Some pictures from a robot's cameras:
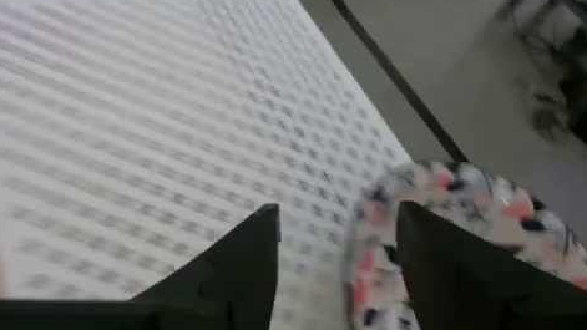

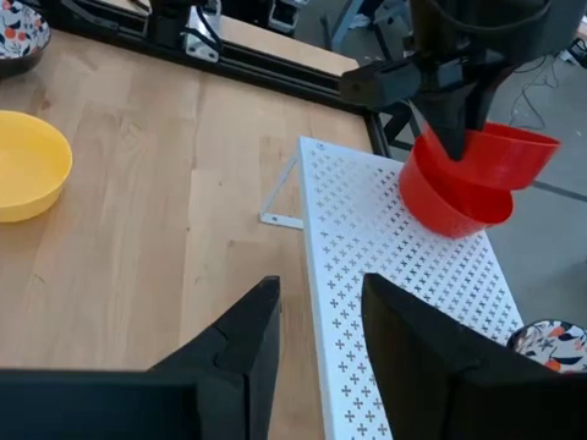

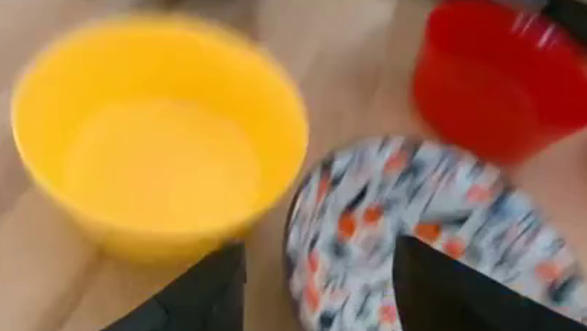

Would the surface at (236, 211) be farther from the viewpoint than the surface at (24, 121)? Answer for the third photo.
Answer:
yes
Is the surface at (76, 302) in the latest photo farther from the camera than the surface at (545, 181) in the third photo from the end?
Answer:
no
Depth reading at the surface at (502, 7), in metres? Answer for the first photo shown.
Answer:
~2.38 meters
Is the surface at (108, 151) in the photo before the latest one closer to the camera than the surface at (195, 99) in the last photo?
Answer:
no
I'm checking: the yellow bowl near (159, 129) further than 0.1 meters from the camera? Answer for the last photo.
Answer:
yes
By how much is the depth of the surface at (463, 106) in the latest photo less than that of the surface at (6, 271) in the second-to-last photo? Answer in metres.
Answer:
0.07 meters
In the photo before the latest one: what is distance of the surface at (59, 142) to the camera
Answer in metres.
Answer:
~0.40 meters
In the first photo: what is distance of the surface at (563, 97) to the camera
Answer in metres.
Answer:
~2.07 meters
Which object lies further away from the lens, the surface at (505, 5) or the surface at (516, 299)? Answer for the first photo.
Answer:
the surface at (505, 5)
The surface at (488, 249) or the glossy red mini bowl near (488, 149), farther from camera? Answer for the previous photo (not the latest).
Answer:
the surface at (488, 249)
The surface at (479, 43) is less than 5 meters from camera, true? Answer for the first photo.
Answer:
yes
